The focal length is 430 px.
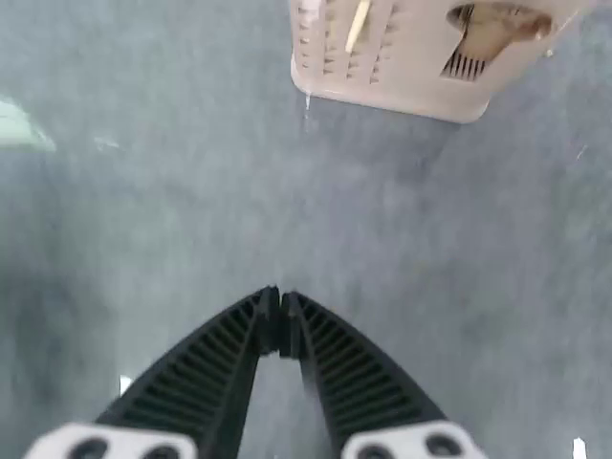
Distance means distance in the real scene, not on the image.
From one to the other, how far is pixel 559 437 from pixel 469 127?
217mm

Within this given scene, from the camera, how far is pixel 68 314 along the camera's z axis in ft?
1.010

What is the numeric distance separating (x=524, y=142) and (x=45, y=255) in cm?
34.7

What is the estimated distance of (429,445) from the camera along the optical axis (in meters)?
0.074

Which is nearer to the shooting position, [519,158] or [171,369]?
[171,369]

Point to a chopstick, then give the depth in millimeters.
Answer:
(360, 25), 206 millimeters

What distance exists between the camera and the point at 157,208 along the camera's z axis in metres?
0.310

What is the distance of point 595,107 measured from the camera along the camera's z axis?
12.00 inches

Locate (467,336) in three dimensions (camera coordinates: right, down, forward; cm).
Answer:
(11.1, 7.4, 29.4)

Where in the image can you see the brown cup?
(487, 27)

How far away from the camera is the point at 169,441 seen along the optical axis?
7.3cm

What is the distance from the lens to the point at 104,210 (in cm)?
31.2

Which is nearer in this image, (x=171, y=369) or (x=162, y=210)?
(x=171, y=369)

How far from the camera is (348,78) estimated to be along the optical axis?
27.3 cm

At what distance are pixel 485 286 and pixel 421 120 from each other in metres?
0.123

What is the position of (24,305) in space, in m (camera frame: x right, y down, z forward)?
(-0.198, 0.056, 0.311)

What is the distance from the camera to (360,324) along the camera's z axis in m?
0.298

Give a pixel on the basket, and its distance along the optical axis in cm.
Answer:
(411, 66), 24.1 cm

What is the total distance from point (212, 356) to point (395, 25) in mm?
174
